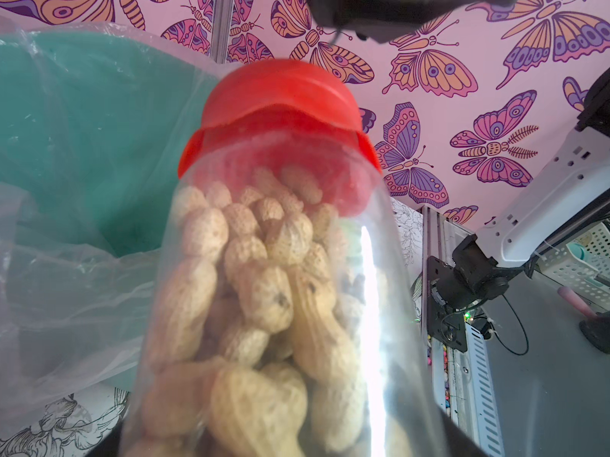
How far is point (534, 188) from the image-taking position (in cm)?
36.7

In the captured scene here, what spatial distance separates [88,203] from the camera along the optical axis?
0.913 ft

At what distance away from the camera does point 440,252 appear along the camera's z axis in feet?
2.14

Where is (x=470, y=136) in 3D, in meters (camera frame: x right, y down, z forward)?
(0.391, -0.206, 0.636)

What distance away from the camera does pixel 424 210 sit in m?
0.76

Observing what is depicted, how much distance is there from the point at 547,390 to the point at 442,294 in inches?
8.81

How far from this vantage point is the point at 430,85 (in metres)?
0.60

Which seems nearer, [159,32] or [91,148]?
[91,148]

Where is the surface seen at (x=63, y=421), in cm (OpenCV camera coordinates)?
(-23.8, 17.9, 23.9)

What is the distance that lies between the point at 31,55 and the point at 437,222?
0.81m

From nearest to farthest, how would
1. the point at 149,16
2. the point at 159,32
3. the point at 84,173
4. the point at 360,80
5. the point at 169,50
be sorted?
the point at 169,50 < the point at 84,173 < the point at 149,16 < the point at 159,32 < the point at 360,80

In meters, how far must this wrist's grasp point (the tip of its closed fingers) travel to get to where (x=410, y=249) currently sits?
0.58

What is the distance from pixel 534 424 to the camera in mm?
440

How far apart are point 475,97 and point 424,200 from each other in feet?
0.87

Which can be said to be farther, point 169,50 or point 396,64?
point 396,64

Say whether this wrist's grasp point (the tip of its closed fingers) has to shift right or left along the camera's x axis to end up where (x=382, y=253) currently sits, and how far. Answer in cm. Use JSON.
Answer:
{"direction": "right", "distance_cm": 2.4}

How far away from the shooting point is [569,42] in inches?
19.93

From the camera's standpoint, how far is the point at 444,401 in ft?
1.33

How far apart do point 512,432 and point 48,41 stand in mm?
708

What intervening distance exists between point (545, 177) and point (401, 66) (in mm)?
386

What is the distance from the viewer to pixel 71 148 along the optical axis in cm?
23.3

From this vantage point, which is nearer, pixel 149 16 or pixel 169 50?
pixel 169 50

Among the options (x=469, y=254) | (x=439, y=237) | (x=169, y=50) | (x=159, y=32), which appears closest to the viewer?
(x=169, y=50)

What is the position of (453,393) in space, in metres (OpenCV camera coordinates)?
(0.231, 0.242, 0.422)

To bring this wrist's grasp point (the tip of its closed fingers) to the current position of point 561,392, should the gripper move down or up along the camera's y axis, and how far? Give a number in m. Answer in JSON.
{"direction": "down", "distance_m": 0.229}

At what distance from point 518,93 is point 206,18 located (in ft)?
2.42

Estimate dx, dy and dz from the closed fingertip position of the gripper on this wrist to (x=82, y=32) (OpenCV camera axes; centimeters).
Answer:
(-18.1, -20.3, 10.5)
